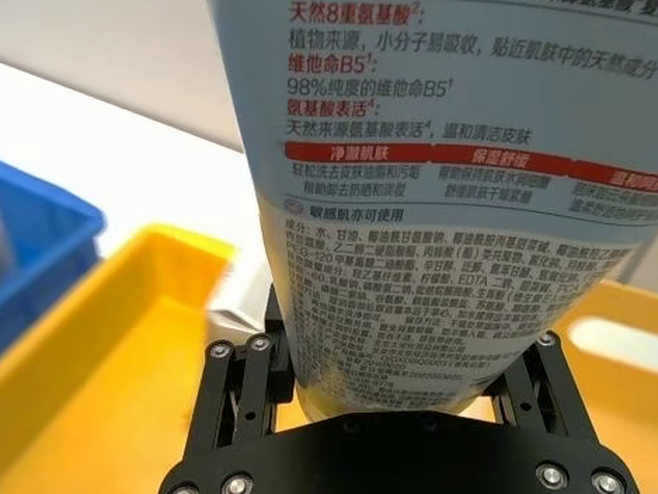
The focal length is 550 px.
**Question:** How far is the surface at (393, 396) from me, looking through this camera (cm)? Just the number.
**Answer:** 13

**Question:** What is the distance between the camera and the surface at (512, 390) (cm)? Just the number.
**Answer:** 14

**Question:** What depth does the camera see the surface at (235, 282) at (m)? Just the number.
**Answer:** 0.31

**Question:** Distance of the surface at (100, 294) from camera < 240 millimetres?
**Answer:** no

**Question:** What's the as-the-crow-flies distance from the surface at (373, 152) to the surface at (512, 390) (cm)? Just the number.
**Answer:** 9

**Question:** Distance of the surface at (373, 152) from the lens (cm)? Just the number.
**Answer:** 8

